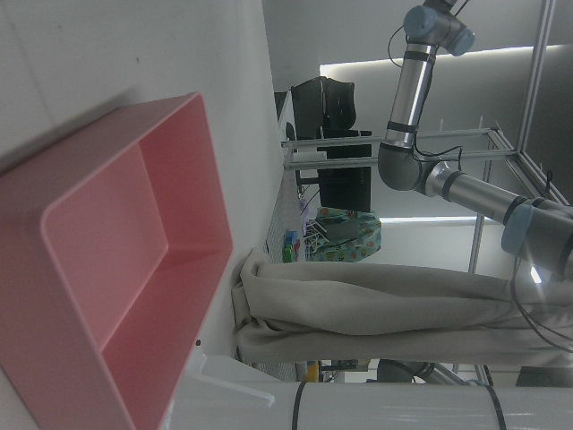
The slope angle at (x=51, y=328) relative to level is 87°.
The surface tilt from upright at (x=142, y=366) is 1°.
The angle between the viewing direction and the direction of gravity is 81°.
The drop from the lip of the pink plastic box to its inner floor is 9.8 cm.
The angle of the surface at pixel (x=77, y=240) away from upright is 89°.
